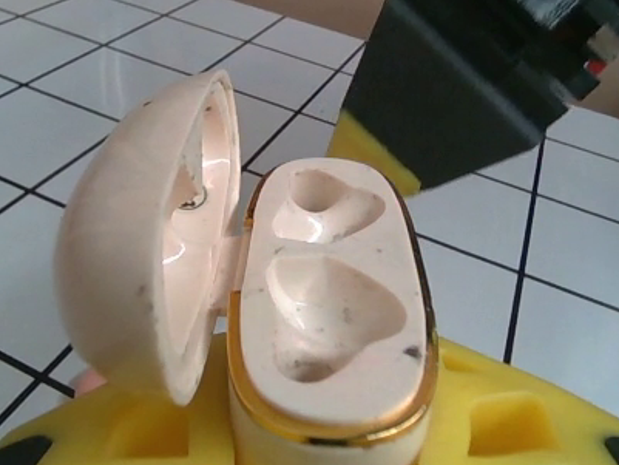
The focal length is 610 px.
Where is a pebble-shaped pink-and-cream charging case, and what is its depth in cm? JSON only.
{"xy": [320, 292], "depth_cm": 7.4}
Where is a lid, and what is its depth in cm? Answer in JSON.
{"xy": [152, 206], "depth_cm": 5.7}
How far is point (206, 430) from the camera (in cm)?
6.4
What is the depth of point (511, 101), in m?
0.173
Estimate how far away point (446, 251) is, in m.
0.396
